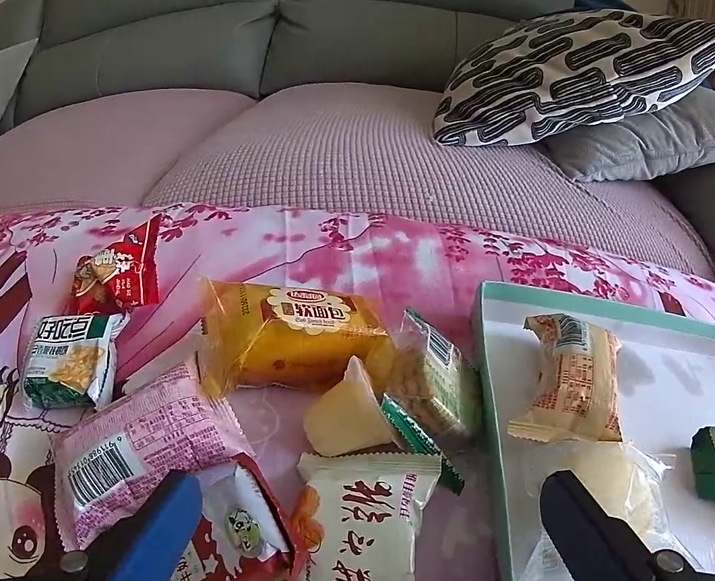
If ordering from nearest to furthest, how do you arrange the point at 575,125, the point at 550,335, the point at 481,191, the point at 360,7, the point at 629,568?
the point at 629,568, the point at 550,335, the point at 481,191, the point at 575,125, the point at 360,7

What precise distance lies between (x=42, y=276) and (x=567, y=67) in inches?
22.43

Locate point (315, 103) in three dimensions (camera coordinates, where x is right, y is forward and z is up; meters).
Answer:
(-0.069, 0.634, 0.311)

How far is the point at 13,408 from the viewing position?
0.179 m

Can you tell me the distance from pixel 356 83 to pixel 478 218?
57.1cm

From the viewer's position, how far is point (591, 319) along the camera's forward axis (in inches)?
10.07

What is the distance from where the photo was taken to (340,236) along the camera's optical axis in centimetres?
32.3

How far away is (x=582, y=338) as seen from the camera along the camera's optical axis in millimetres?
198

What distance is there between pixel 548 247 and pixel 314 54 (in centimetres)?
70.1

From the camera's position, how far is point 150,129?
592 millimetres

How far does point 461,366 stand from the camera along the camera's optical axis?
0.667 feet

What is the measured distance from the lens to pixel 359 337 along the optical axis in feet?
0.653

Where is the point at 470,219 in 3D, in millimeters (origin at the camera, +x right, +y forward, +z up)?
(105, 380, 69)

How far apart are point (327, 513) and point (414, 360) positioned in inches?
3.07

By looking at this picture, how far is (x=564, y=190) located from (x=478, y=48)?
0.961 ft

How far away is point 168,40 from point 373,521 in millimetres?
1031

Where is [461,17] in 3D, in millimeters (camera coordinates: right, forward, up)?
(219, 754, 617)

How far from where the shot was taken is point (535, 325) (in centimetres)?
23.8

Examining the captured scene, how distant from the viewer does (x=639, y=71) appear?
1.125 ft

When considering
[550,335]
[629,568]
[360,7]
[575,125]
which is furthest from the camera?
[360,7]

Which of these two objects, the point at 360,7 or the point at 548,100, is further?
the point at 360,7

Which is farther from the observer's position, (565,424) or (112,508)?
(565,424)

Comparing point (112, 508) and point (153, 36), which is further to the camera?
point (153, 36)
